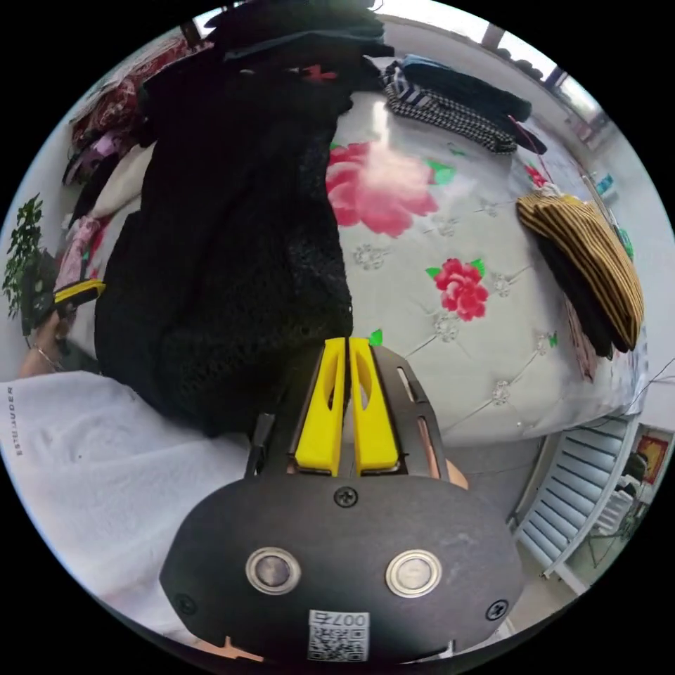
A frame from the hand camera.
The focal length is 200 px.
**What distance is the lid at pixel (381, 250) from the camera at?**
I don't see the lid anywhere in the frame.

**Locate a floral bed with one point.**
(450, 240)

